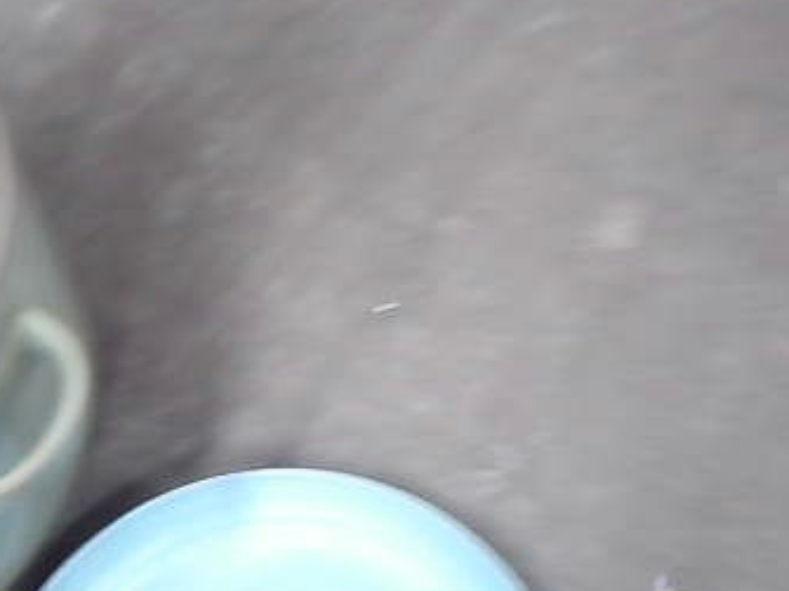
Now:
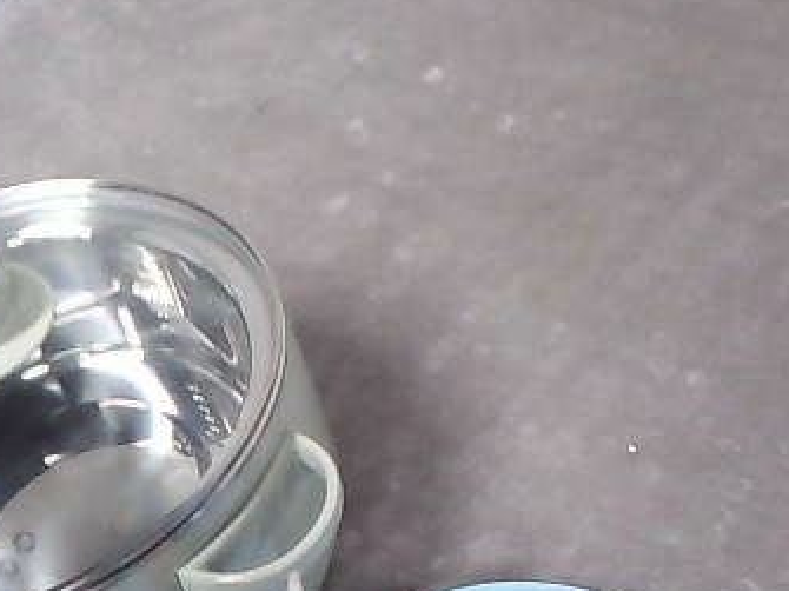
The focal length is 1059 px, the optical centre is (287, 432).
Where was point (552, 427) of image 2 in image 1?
[301, 284]
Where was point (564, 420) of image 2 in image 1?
[314, 275]
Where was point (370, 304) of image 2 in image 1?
[95, 140]
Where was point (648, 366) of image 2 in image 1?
[402, 210]
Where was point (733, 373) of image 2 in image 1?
[489, 216]
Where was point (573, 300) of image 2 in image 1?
[322, 133]
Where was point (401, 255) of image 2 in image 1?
[129, 78]
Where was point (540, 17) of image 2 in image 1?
out of view
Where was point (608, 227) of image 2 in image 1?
[359, 46]
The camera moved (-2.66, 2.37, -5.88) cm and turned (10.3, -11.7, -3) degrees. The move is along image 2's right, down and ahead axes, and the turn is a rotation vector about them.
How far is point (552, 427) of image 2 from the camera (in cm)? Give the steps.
Same point in image 1: (301, 284)
Lens distortion: small
Corrected for the turn = (301, 284) rotated by (-10.3, 11.7, 3) degrees = (523, 481)
Shift in y = 481 - 427 = 54 px
Pixels from centre = 481 - 432 = 49 px
Depth = (focal length * move down - pixels from centre * move ahead) / shift = (1059 * 2.37 - 49 * (-5.88)) / 54 = (2509.83 - (-288.12)) / 54 = 2797.95 / 54 = 51.8 cm
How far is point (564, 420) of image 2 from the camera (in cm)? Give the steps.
Same point in image 1: (314, 275)
Lens distortion: small
Corrected for the turn = (314, 275) rotated by (-10.3, 11.7, 3) degrees = (537, 473)
Shift in y = 473 - 420 = 53 px
Pixels from centre = 473 - 432 = 41 px
Depth = (focal length * move down - pixels from centre * move ahead) / shift = (1059 * 2.37 - 41 * (-5.88)) / 53 = (2509.83 - (-241.08)) / 53 = 2750.91 / 53 = 51.9 cm
